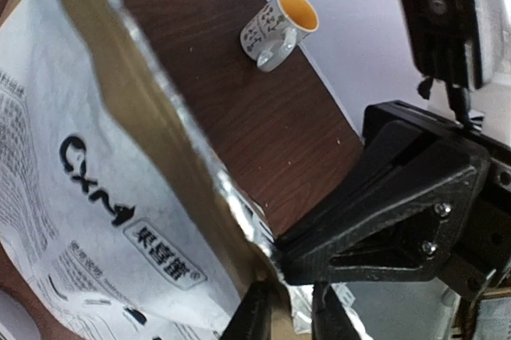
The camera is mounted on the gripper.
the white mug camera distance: 46.1 cm
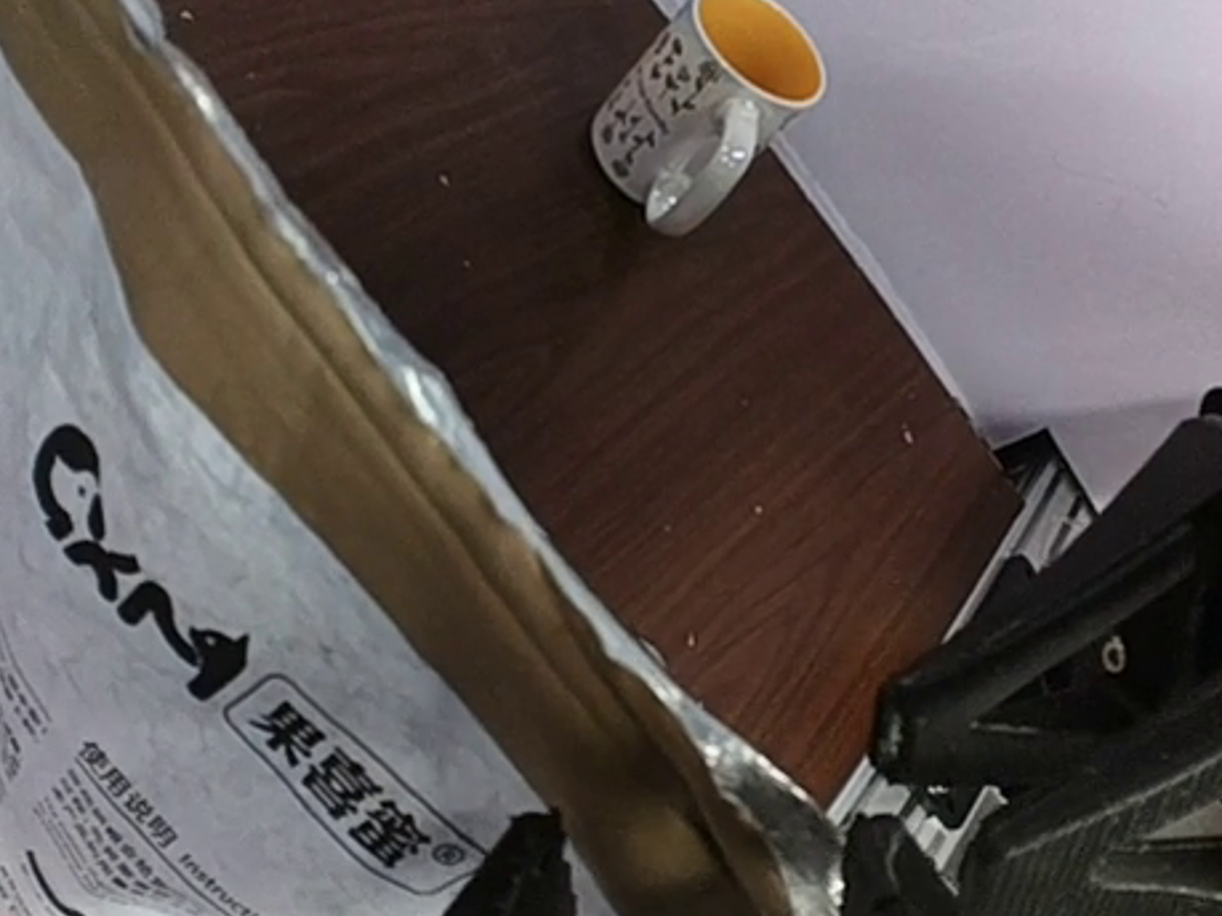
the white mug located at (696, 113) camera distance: 45.1 cm
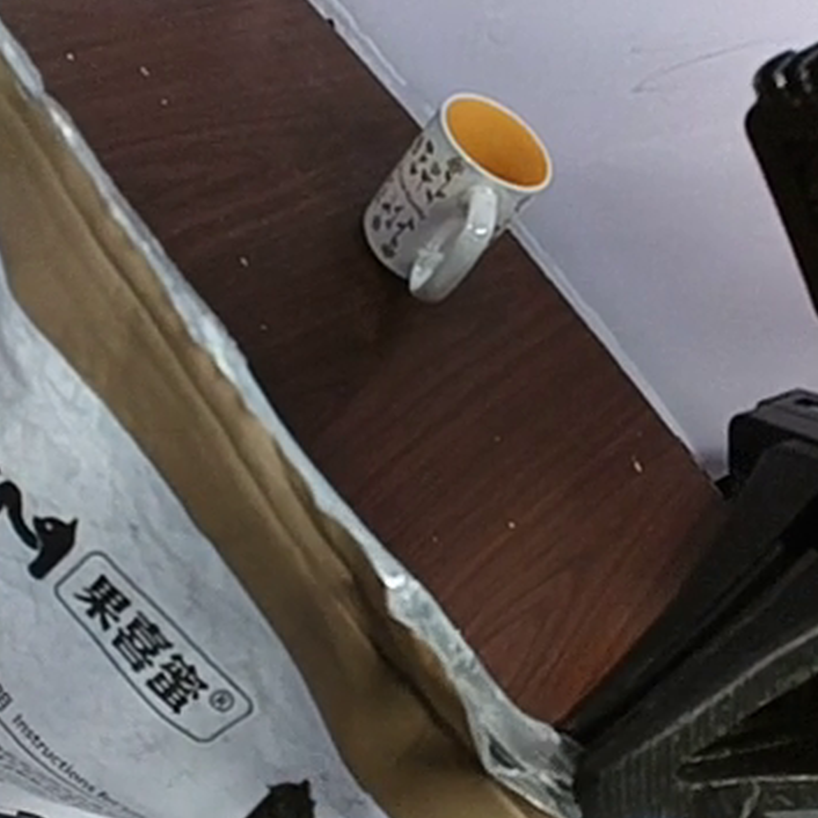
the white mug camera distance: 48.2 cm
